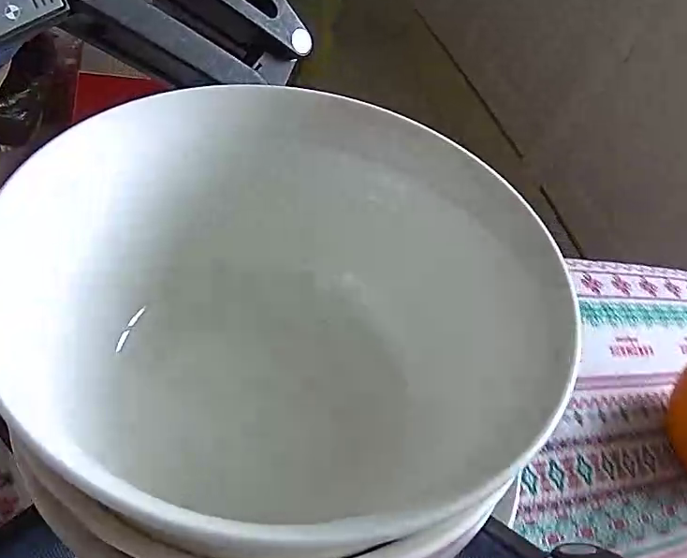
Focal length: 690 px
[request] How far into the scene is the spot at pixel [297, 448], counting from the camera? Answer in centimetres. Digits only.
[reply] 13.5
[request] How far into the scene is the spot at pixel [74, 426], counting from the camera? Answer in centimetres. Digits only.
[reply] 11.8
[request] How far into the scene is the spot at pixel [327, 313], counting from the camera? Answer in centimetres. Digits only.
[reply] 15.5
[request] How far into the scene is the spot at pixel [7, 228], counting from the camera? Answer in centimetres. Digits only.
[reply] 10.9
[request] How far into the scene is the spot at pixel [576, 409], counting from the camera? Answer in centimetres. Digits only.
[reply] 34.4
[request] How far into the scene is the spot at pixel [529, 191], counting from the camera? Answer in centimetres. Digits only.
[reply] 140.5
